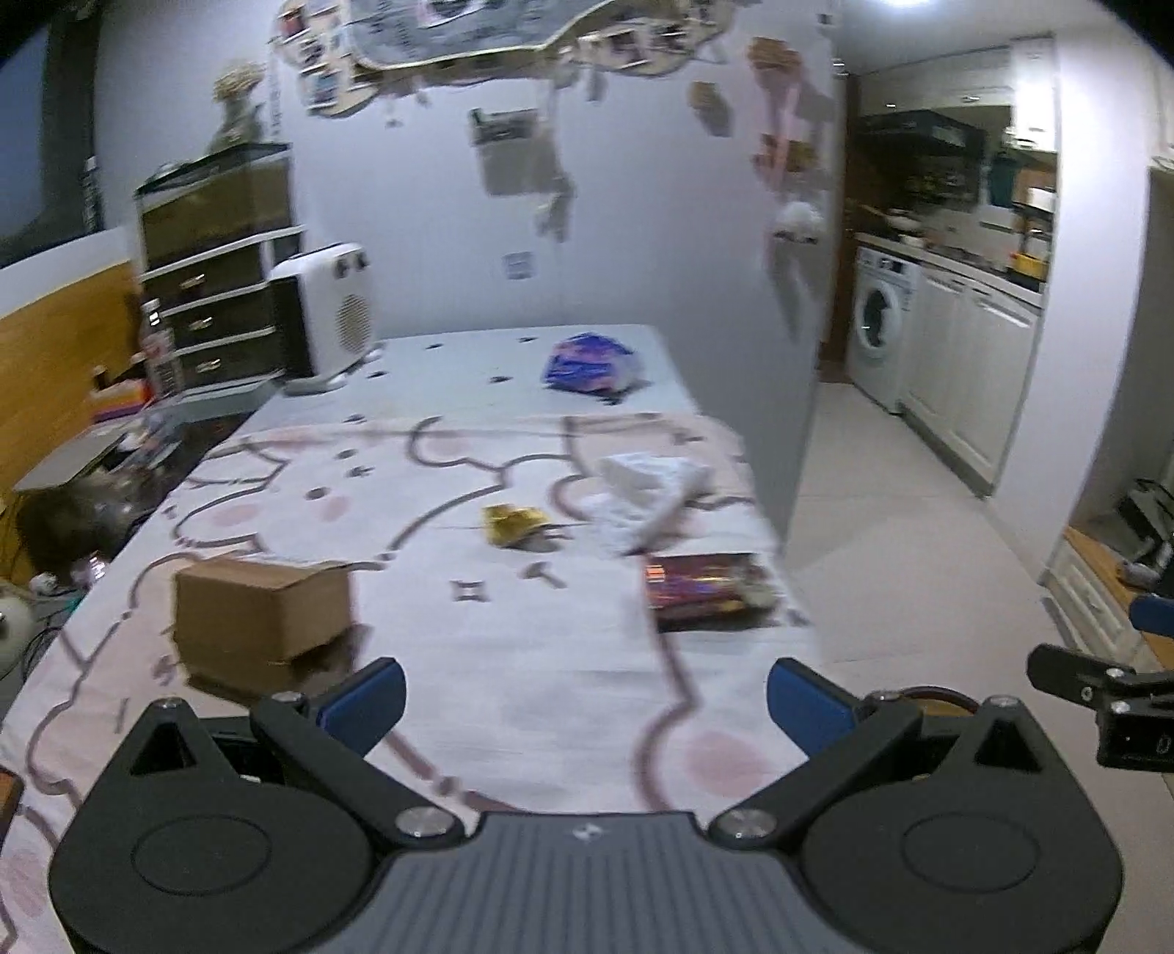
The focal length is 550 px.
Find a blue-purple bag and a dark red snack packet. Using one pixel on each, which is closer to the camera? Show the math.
Blue-purple bag: pixel (591, 364), depth ≈ 74.6 cm
Dark red snack packet: pixel (701, 591), depth ≈ 38.5 cm
Comparison: 38.5 < 74.6
Answer: dark red snack packet
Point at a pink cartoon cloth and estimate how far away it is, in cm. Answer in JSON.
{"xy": [514, 661], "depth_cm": 37.0}
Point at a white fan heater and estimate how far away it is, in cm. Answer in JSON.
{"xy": [327, 312], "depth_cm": 79.0}
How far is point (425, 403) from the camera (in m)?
0.765
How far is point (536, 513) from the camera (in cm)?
47.0
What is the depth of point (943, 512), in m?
1.830
